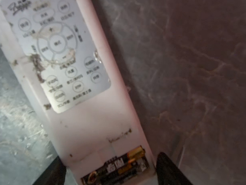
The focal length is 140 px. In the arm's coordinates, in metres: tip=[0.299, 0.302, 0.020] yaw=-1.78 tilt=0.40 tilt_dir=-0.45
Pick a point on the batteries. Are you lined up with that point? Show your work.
Batteries: pixel (117, 168)
Spot straight below the gripper: (107, 162)
Offset right in the image ≈ 0.005 m
Offset up in the image ≈ 0.002 m
Image right, in the arm's axes = (cos(yaw), sin(yaw)) = (cos(-1.78), sin(-1.78)) = (-0.208, -0.978)
Image up, in the arm's axes = (-sin(yaw), cos(yaw)) = (0.978, -0.208)
Move = offset right × image right + offset up × image up = 0.005 × (-0.208, -0.978) + 0.002 × (0.978, -0.208) = (0.001, -0.005) m
New position = tip + move = (0.299, 0.302) + (0.001, -0.005) = (0.300, 0.297) m
Length of the move = √(0.001² + (-0.005)²) = 0.005 m
Lined up (within 0.02 m)? 0.005 < 0.02, so yes
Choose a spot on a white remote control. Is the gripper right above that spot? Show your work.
White remote control: pixel (64, 51)
Spot straight below the gripper: (107, 162)
Offset right in the image ≈ -0.025 m
Offset up in the image ≈ 0.068 m
Image right, in the arm's axes = (cos(yaw), sin(yaw)) = (cos(-1.78), sin(-1.78)) = (-0.208, -0.978)
Image up, in the arm's axes = (-sin(yaw), cos(yaw)) = (0.978, -0.208)
Move = offset right × image right + offset up × image up = -0.025 × (-0.208, -0.978) + 0.068 × (0.978, -0.208) = (0.072, 0.010) m
New position = tip + move = (0.299, 0.302) + (0.072, 0.010) = (0.371, 0.312) m
Length of the move = √(0.072² + 0.010²) = 0.073 m
Lined up (within 0.02 m)? 0.073 ≥ 0.02, so no
